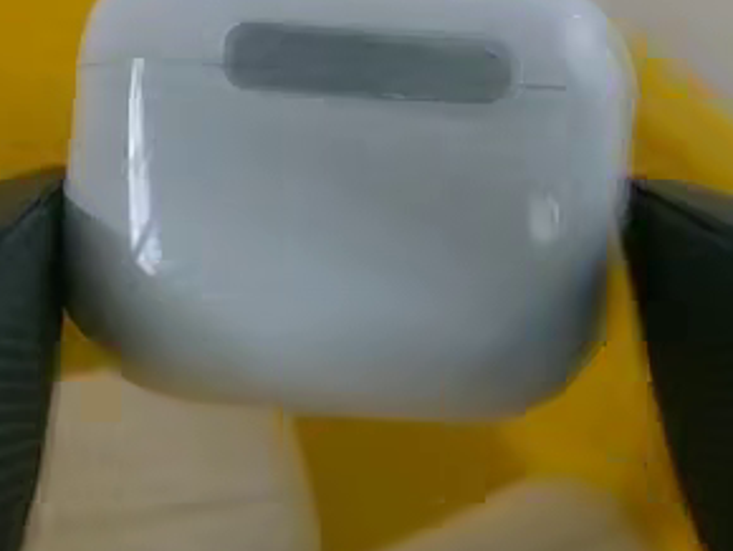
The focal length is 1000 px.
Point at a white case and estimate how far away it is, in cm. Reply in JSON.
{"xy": [350, 163], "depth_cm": 8.9}
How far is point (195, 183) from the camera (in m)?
0.090
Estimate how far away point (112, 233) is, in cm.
9.1
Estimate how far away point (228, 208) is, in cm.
9.0
